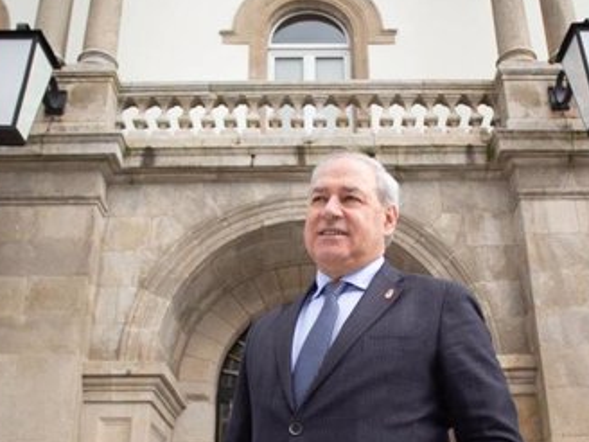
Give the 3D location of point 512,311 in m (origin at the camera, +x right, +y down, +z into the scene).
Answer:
(2.11, 0.88, 6.92)

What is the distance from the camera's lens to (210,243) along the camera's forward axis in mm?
7390

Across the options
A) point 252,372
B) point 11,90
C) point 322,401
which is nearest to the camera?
point 322,401

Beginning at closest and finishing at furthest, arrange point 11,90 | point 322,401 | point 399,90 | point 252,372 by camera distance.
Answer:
1. point 322,401
2. point 252,372
3. point 11,90
4. point 399,90

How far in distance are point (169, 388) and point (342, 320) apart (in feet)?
17.3

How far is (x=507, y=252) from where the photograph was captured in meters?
7.21

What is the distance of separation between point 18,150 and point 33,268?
49.9 inches

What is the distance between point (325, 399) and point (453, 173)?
5913 millimetres

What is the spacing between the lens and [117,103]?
8.19 meters

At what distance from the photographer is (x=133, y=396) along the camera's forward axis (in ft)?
21.8

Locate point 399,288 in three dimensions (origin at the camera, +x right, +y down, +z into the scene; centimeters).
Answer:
(33, 21, 227)

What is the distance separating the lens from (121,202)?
760 centimetres

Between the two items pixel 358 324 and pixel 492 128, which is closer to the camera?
pixel 358 324

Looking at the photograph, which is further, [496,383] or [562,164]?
[562,164]

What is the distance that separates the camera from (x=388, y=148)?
24.9ft

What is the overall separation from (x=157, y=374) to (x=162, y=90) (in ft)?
10.7

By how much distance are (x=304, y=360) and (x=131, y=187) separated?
229 inches

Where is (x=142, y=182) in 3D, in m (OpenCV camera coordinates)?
(-1.59, -0.39, 7.68)

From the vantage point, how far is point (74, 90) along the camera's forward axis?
7907mm

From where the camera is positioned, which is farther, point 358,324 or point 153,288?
point 153,288

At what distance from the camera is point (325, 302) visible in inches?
90.4

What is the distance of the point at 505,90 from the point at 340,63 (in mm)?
3261

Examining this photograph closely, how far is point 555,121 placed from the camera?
7448 millimetres
